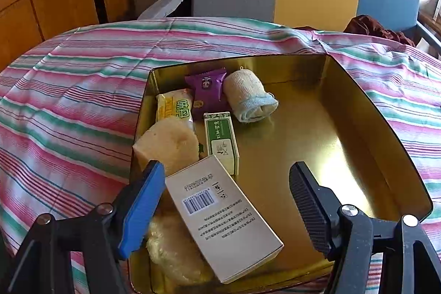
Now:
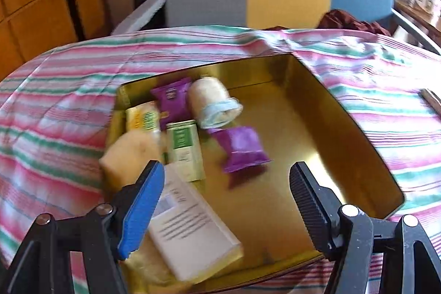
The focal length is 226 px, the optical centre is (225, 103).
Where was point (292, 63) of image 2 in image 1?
[329, 64]
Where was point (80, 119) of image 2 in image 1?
[104, 101]
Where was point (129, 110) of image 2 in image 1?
[159, 96]
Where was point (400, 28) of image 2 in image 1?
[423, 41]
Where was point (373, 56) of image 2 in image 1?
[401, 65]
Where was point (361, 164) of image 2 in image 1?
[391, 171]
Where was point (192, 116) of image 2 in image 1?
[228, 108]
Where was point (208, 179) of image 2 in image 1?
[243, 175]
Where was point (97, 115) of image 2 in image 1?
[122, 99]
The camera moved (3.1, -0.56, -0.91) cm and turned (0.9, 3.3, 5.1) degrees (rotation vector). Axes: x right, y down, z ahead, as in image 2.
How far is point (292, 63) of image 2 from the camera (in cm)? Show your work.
Same point in image 1: (329, 64)
Lens distortion: too large to triangulate
Estimated depth ≈ 34.6 cm
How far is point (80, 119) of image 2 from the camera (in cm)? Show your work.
Same point in image 1: (104, 101)
Lens distortion: too large to triangulate
Estimated depth ≈ 32.8 cm
